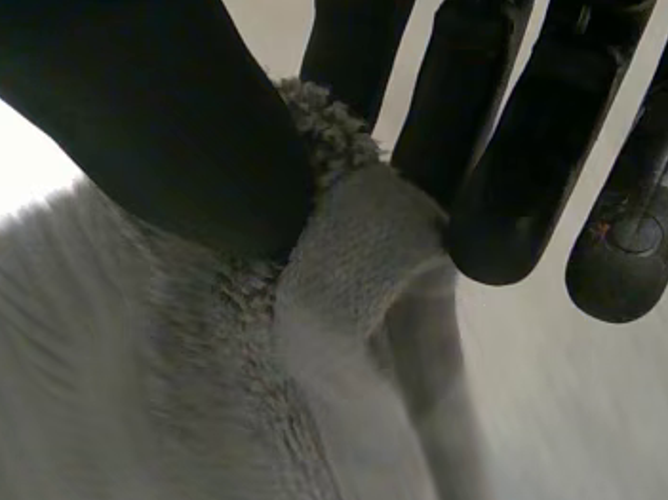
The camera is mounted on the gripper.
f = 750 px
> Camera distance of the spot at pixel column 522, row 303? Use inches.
24.7 inches.
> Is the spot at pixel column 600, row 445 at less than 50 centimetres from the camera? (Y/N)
N.
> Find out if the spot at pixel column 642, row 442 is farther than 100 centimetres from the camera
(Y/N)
N.
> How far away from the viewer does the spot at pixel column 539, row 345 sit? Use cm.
63.1 centimetres.
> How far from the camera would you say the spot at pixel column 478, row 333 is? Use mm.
640 millimetres.
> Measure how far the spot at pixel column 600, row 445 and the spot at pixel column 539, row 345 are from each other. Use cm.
10.9 centimetres.
